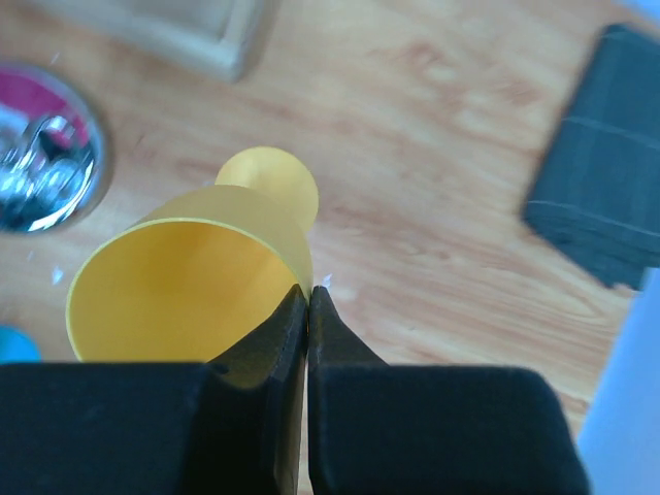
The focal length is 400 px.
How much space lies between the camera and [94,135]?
341mm

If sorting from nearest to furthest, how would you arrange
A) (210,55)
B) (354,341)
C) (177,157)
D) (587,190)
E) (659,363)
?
(354,341) → (210,55) → (177,157) → (587,190) → (659,363)

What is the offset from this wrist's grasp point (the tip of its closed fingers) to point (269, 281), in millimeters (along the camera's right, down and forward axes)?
(-22, -1, 52)

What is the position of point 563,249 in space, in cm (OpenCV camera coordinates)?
(27.1, 0.5, 45.6)

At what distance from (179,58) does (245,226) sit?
29.0 cm

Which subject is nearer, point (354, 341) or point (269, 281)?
point (354, 341)

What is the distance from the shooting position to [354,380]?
0.108ft

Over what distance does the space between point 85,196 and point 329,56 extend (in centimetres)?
26.1

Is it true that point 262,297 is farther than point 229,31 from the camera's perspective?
No

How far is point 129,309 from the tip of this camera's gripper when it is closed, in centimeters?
7.3

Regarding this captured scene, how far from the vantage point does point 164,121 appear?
1.207ft

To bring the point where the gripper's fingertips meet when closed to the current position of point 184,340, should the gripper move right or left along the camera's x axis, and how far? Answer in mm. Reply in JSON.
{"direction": "left", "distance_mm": 56}

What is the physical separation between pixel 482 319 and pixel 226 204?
0.392m

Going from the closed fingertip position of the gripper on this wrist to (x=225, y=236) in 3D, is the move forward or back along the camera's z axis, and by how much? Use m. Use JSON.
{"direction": "forward", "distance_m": 0.052}

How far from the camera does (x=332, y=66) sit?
0.392 meters

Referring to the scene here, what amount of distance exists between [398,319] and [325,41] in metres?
0.293

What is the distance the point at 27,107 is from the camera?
33.0cm

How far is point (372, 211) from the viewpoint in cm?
41.7

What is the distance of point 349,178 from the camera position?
1.339 ft

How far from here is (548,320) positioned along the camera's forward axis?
1.555 ft

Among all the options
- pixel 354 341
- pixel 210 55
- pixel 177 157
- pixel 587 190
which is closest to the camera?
pixel 354 341

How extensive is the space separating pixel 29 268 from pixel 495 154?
476 mm

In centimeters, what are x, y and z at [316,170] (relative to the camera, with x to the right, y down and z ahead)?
(-1.1, -7.4, 40.0)

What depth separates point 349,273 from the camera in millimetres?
419

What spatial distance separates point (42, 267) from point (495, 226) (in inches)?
17.98

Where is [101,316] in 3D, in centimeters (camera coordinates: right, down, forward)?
(-8.2, 2.6, 14.6)

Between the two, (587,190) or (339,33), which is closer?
(339,33)
